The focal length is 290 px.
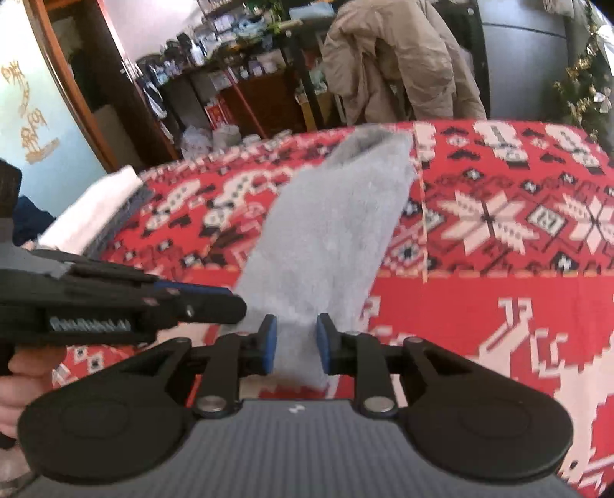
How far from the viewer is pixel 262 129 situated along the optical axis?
5.770 ft

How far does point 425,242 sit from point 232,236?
0.203 meters

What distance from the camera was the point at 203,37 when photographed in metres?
1.527

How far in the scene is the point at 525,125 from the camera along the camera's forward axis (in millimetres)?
299

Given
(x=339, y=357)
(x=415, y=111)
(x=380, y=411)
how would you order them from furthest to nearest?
(x=415, y=111) → (x=339, y=357) → (x=380, y=411)

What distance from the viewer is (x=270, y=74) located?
148.5 cm

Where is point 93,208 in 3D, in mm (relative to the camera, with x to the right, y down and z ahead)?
(-337, -73, 384)

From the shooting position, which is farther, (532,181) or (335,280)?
(532,181)

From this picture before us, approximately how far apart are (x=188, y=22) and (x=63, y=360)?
2.449 meters

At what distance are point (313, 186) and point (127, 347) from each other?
0.793 feet

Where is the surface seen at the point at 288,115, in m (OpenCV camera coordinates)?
(-0.047, -0.866, 1.660)

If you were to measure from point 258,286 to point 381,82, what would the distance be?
1.031 m

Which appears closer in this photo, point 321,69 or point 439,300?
point 439,300

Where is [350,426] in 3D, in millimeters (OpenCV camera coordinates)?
(11, 34, 48)

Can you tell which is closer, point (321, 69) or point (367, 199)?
point (367, 199)

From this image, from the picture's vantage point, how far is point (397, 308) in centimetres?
18.8

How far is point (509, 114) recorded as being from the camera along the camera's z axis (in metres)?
1.024

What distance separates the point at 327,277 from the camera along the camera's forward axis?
189mm

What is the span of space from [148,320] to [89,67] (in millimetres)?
3379

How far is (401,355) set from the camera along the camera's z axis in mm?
84

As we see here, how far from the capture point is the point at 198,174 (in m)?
0.492

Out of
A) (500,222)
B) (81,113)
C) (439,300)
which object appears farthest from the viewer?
(81,113)

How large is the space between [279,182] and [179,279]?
0.178 metres
